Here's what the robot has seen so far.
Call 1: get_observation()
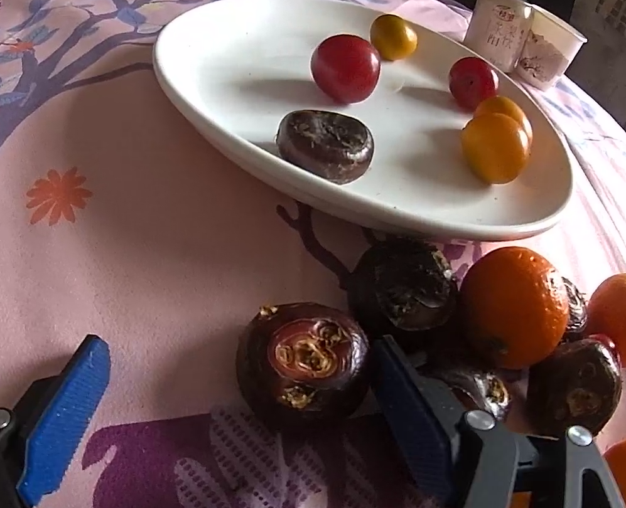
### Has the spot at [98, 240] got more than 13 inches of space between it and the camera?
Nope

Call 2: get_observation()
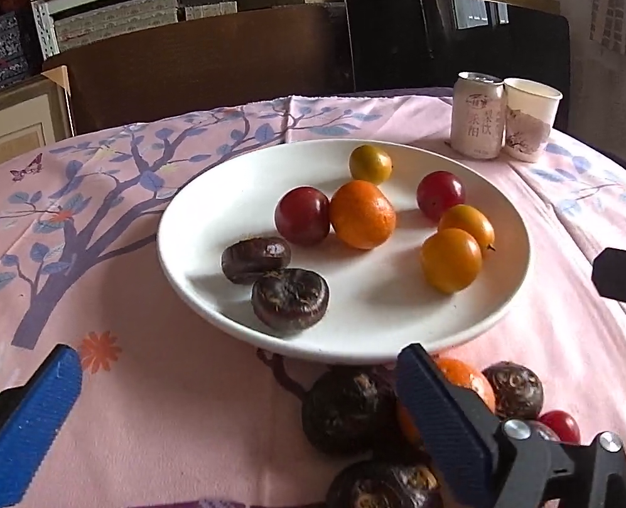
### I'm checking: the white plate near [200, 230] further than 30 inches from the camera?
Nope

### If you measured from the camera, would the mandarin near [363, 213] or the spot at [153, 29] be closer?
The mandarin near [363, 213]

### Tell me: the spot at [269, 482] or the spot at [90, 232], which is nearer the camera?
The spot at [269, 482]

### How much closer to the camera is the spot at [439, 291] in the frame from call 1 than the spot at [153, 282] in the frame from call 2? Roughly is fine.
5 inches

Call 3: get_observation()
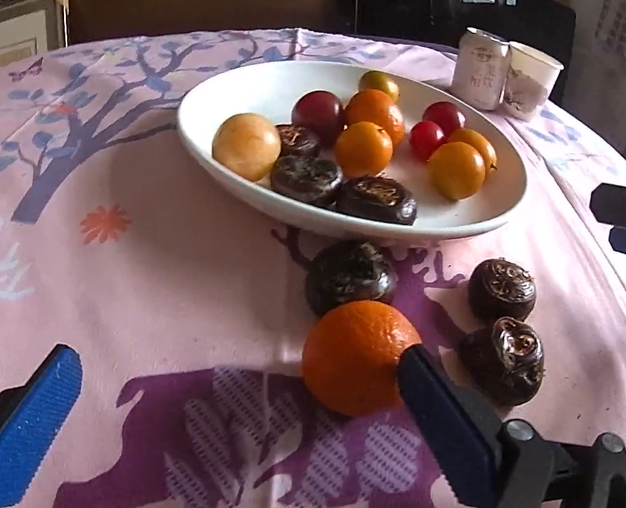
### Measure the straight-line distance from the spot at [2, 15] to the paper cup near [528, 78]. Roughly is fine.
50 inches

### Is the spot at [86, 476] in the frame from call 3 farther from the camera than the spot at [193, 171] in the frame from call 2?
Nope

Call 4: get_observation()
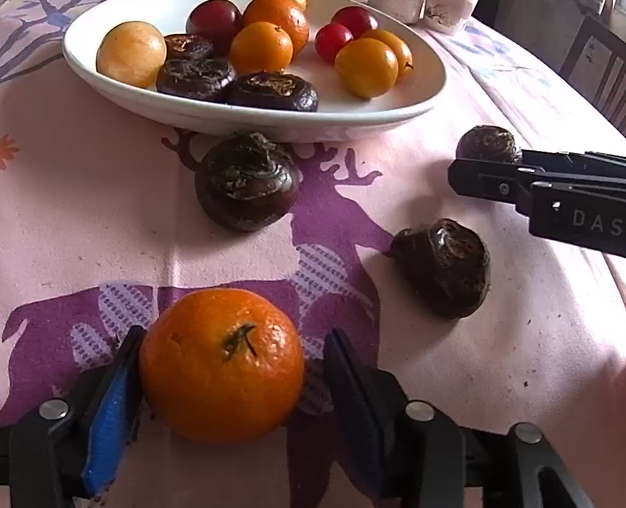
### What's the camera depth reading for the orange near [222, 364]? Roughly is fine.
3 inches

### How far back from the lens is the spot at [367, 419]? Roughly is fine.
3 inches

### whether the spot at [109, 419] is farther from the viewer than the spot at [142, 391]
Nope

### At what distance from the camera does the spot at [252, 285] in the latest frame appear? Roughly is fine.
6 inches

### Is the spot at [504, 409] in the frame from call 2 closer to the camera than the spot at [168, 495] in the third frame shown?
Nope

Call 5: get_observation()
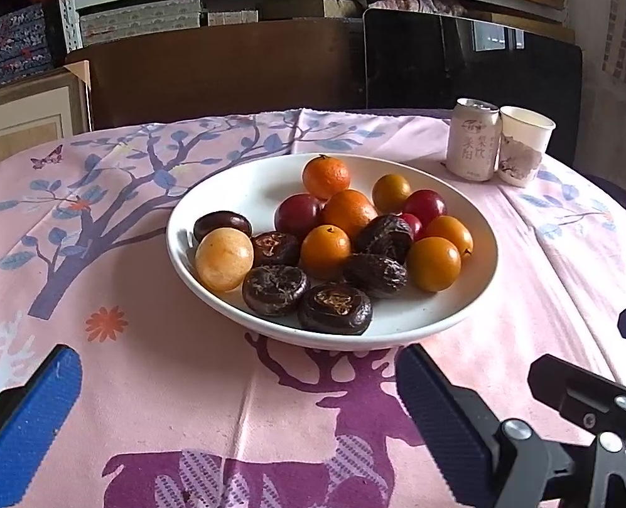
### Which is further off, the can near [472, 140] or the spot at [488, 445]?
The can near [472, 140]

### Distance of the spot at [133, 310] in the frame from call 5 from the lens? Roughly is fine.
10 inches

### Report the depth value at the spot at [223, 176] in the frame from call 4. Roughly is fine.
6 inches

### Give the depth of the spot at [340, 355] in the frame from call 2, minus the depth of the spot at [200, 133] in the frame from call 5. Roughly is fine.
-14 inches

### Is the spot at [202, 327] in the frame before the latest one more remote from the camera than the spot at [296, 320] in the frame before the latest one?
Nope

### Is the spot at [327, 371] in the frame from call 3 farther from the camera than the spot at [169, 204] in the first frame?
Nope

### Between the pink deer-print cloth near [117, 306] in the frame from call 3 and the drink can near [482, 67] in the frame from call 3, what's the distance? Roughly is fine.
17 inches

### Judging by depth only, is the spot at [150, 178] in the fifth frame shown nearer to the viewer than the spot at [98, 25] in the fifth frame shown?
Yep

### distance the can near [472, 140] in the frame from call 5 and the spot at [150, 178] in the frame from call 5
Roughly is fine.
15 inches

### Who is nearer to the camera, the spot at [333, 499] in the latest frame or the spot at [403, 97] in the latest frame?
The spot at [333, 499] in the latest frame

